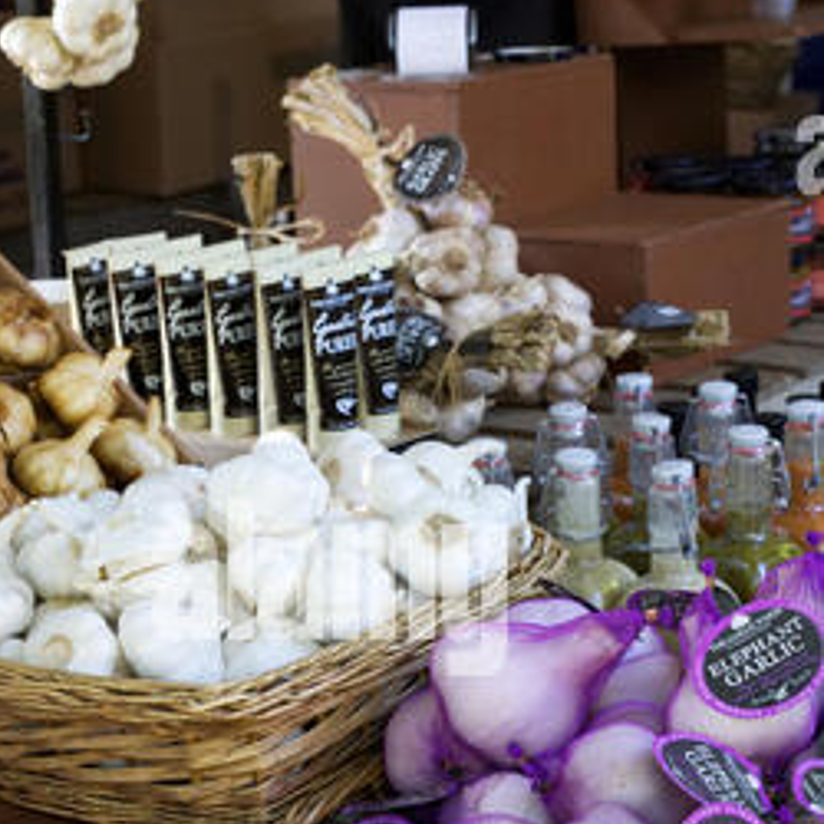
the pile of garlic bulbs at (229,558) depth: 1.9 m
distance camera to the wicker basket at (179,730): 1.8 m
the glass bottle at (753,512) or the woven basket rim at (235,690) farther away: The glass bottle
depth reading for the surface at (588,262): 3.2 m
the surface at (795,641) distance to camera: 1.8 m
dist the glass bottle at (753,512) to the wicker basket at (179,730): 0.6 m
